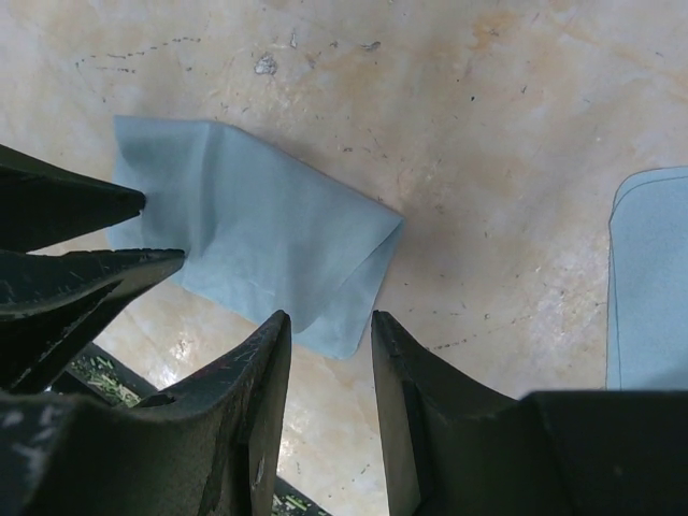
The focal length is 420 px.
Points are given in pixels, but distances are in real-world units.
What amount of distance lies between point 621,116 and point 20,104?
26.4 centimetres

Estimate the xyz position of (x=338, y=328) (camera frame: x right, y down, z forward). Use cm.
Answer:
(-0.2, 2.8, 17.7)

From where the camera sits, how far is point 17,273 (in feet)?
0.343

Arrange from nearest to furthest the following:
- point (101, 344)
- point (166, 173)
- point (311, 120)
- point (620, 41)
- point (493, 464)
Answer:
1. point (493, 464)
2. point (620, 41)
3. point (311, 120)
4. point (166, 173)
5. point (101, 344)

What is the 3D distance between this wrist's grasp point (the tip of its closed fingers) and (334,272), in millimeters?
28

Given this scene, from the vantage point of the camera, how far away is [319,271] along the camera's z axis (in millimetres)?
175

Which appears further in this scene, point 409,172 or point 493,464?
point 409,172

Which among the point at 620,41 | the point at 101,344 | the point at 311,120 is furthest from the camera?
the point at 101,344

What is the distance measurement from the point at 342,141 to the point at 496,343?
0.097 metres

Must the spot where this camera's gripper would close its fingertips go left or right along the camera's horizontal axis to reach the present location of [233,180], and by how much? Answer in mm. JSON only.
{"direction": "left", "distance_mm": 43}

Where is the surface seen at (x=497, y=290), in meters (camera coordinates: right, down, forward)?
(0.057, 0.011, 0.156)

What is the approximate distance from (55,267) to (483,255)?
139 millimetres

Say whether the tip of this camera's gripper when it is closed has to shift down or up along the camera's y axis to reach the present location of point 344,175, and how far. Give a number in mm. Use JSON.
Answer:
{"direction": "up", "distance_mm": 54}

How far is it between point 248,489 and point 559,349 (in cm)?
12.4

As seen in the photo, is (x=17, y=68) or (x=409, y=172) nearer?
(x=409, y=172)

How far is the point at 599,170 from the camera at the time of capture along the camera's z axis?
139 millimetres

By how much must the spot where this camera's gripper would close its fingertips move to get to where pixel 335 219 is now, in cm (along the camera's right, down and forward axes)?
(0.1, -3.7, 1.8)

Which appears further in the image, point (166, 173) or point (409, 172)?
point (166, 173)

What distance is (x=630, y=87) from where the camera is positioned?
0.132 meters

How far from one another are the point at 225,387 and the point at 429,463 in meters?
0.041

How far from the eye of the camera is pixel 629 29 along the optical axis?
130mm

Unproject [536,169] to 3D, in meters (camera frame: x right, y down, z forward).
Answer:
(0.067, -0.032, 0.145)

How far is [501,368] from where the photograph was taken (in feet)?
0.526

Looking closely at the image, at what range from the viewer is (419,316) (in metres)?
0.166

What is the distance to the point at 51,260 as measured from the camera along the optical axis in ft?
0.393

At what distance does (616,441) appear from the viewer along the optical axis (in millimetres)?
32

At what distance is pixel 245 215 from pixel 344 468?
0.397 feet
